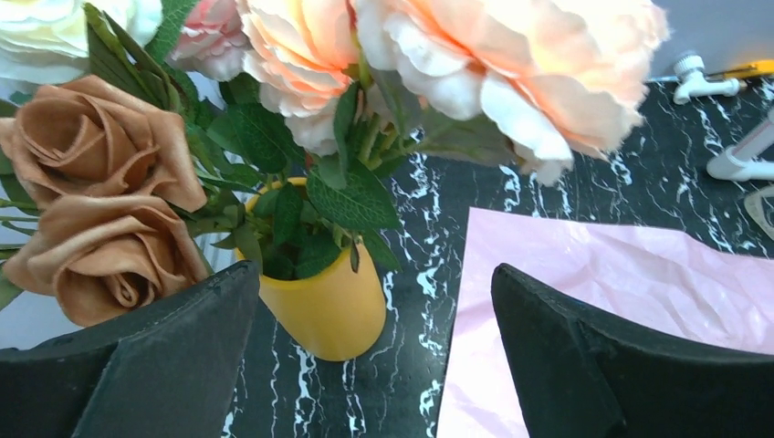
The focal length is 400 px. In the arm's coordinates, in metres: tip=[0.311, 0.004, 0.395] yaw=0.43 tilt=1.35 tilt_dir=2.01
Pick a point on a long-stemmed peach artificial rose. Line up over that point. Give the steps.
Long-stemmed peach artificial rose: pixel (92, 143)
Spot straight below the gripper: (386, 375)
Gap right in the picture ~ -0.081 m
Gap up in the picture ~ 0.021 m
Picture right, in the arm's axes = (cos(yaw), sin(yaw)) = (cos(0.43), sin(0.43)) = (0.909, 0.417)
Picture up, in the arm's axes = (-sin(yaw), cos(yaw)) = (-0.417, 0.909)
Move = gap right * picture right + gap up * picture up = -0.081 * (0.909, 0.417) + 0.021 * (-0.417, 0.909) = (-0.082, -0.015) m
New position = tip + move = (0.311, 0.004) + (-0.082, -0.015) = (0.229, -0.011) m
Distance to move = sqrt((-0.082)**2 + (-0.015)**2) = 0.083 m
Lined up before moving (within 0.02 m)? 0.083 >= 0.02, so no
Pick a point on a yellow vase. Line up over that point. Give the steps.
Yellow vase: pixel (329, 309)
Spot straight below the gripper: (386, 375)
Gap right in the picture ~ -0.043 m
Gap up in the picture ~ 0.027 m
Picture right, in the arm's axes = (cos(yaw), sin(yaw)) = (cos(0.43), sin(0.43)) = (0.909, 0.417)
Picture up, in the arm's axes = (-sin(yaw), cos(yaw)) = (-0.417, 0.909)
Move = gap right * picture right + gap up * picture up = -0.043 * (0.909, 0.417) + 0.027 * (-0.417, 0.909) = (-0.050, 0.007) m
New position = tip + move = (0.311, 0.004) + (-0.050, 0.007) = (0.261, 0.011) m
Distance to move = sqrt((-0.050)**2 + 0.007**2) = 0.050 m
Lined up before moving (within 0.02 m)? 0.050 >= 0.02, so no
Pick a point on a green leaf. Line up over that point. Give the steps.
Green leaf: pixel (359, 207)
Spot straight below the gripper: (386, 375)
Gap right in the picture ~ -0.007 m
Gap up in the picture ~ 0.030 m
Picture right, in the arm's axes = (cos(yaw), sin(yaw)) = (cos(0.43), sin(0.43)) = (0.909, 0.417)
Picture up, in the arm's axes = (-sin(yaw), cos(yaw)) = (-0.417, 0.909)
Move = gap right * picture right + gap up * picture up = -0.007 * (0.909, 0.417) + 0.030 * (-0.417, 0.909) = (-0.019, 0.024) m
New position = tip + move = (0.311, 0.004) + (-0.019, 0.024) = (0.292, 0.028) m
Distance to move = sqrt((-0.019)**2 + 0.024**2) = 0.031 m
Lined up before moving (within 0.02 m)? 0.031 >= 0.02, so no
